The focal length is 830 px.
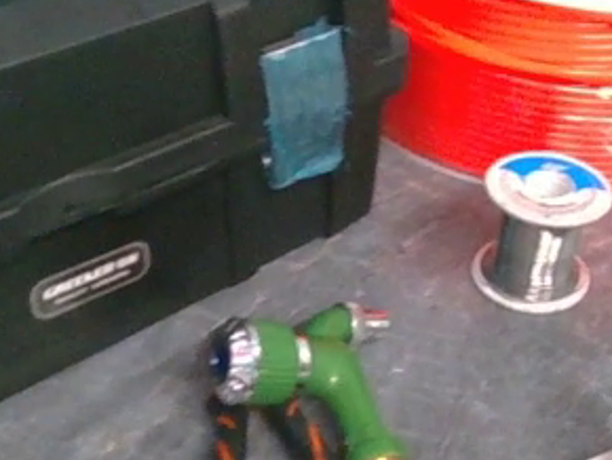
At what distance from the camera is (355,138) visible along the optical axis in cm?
46.7

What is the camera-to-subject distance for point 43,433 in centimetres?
39.6

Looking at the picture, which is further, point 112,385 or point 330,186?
point 330,186

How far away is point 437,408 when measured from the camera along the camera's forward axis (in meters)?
0.403

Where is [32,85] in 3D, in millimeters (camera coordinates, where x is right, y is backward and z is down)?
(-106, -330, -55)

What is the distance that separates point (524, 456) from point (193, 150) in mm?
211

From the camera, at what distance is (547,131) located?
0.518 metres

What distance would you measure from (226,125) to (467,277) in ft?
0.578

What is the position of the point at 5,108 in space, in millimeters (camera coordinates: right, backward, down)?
(-116, -327, -46)

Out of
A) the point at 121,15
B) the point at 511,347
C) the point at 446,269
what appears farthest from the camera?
the point at 446,269

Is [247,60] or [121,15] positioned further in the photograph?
[247,60]

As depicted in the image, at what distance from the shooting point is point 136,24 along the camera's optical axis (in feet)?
1.147

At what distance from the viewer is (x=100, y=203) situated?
36.6cm

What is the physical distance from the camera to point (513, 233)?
445 millimetres

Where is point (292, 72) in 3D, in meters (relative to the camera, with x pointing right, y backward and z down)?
(-0.006, -0.406, -0.074)

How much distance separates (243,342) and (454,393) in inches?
4.76

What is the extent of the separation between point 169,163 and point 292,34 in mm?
87

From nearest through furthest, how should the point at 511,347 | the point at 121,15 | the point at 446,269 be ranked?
the point at 121,15 → the point at 511,347 → the point at 446,269

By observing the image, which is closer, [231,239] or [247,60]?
[247,60]

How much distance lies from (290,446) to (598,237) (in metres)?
0.253

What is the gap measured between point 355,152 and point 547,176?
0.351 ft

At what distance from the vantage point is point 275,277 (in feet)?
1.610

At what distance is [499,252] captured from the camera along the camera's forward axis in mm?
462
